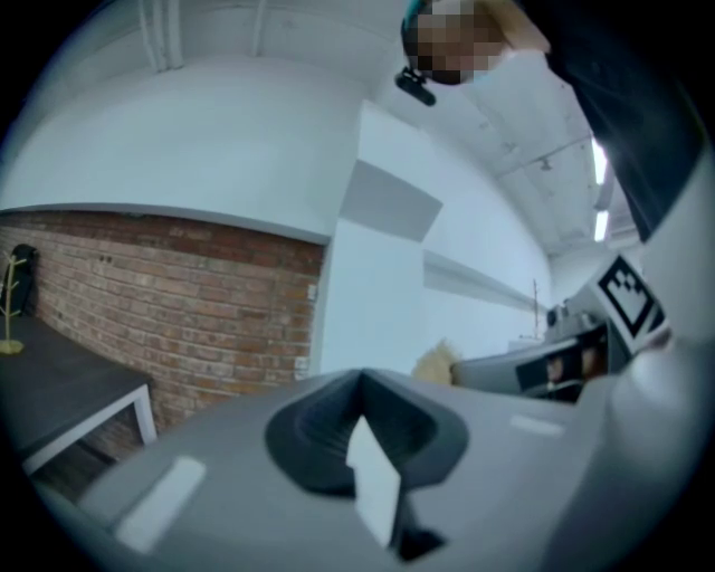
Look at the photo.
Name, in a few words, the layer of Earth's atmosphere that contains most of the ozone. The stratosphere
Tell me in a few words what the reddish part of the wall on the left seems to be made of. Bricks and mortar
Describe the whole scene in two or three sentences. A wide fisheye view shows an indoor room with white walls, a white ceiling and a section of exposed red brick. A dark-topped table with a white leg stands on the left, and a grey surface with a dark gripper part fills the foreground. On the right, part of a person in dark clothing is visible near a black-and-white square marker.
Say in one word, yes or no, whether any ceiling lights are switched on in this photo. Yes
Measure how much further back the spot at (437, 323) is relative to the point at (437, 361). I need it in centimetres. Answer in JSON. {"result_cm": 81.8}
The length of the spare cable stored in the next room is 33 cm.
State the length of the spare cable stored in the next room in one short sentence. The spare cable is 33 cm long.
